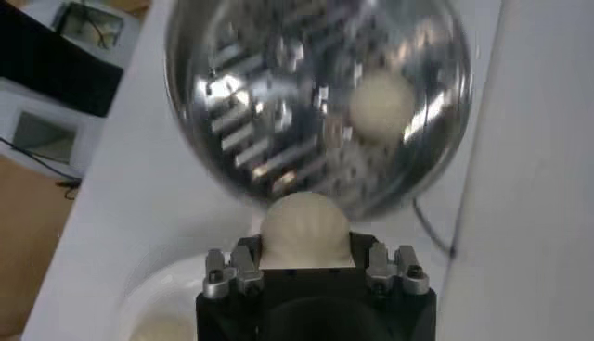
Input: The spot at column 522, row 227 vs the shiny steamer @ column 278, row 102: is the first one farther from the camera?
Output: yes
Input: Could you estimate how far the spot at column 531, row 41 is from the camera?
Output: ~56.6 cm
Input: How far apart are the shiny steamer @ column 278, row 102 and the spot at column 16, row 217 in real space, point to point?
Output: ~128.0 cm
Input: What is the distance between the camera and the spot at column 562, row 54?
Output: ~57.1 cm
